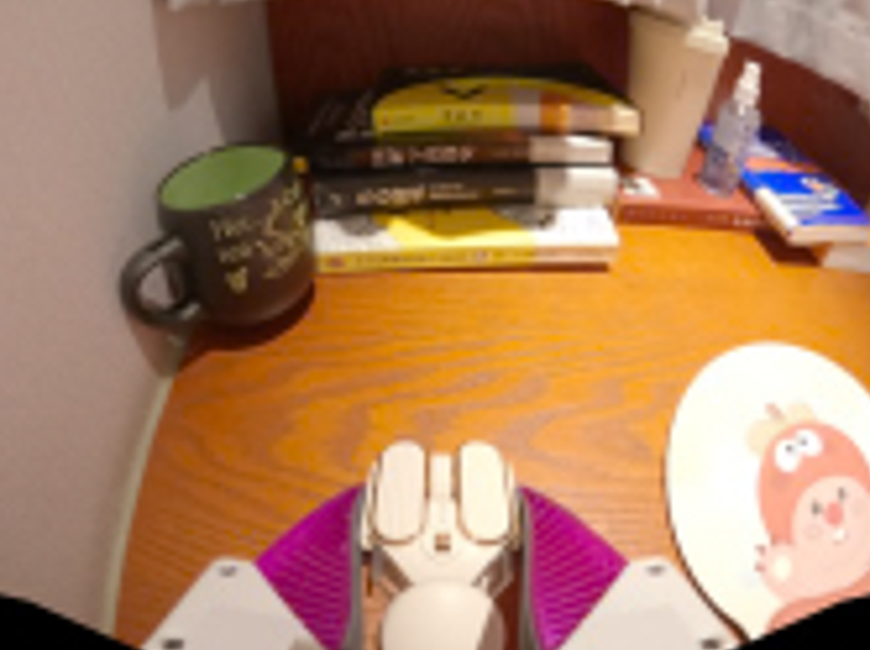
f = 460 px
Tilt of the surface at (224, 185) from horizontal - 1°
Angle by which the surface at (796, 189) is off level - 7°
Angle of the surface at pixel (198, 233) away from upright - 14°
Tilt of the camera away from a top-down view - 44°
